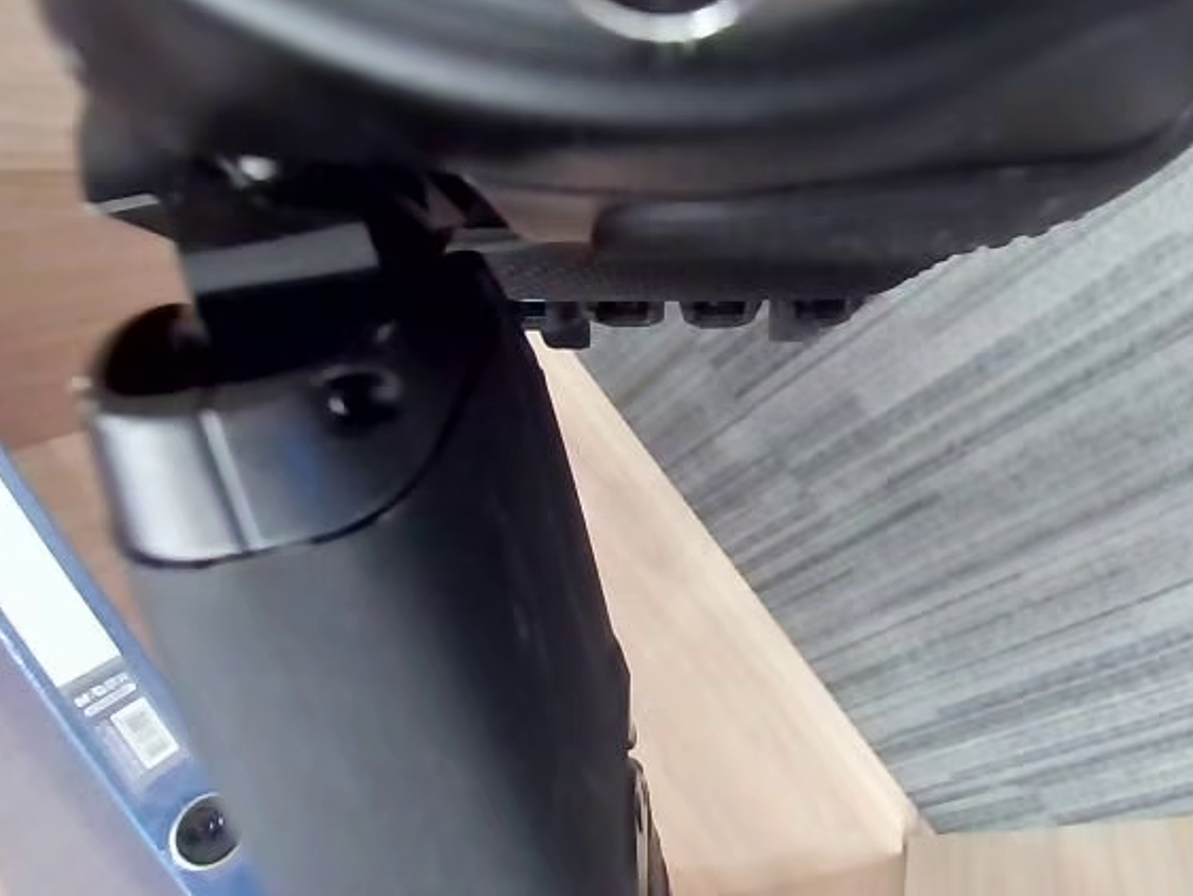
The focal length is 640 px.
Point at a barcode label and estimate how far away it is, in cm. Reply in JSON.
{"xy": [136, 720], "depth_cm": 22.5}
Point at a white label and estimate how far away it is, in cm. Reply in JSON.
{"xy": [47, 612], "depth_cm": 21.9}
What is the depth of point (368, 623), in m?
0.052
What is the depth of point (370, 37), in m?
0.040
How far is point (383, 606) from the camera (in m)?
0.052
